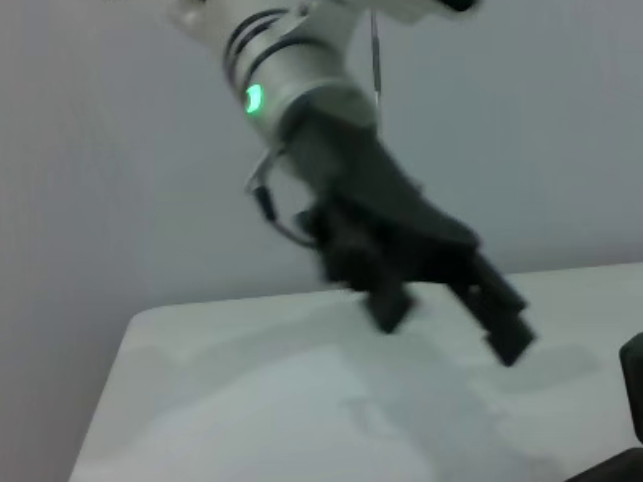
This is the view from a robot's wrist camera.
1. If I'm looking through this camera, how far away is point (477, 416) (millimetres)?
587 millimetres
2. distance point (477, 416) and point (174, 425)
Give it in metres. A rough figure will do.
0.18 metres
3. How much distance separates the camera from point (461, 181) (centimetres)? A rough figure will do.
83 centimetres
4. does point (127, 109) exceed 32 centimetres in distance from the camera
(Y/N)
Y
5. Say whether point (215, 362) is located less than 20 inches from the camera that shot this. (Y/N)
N
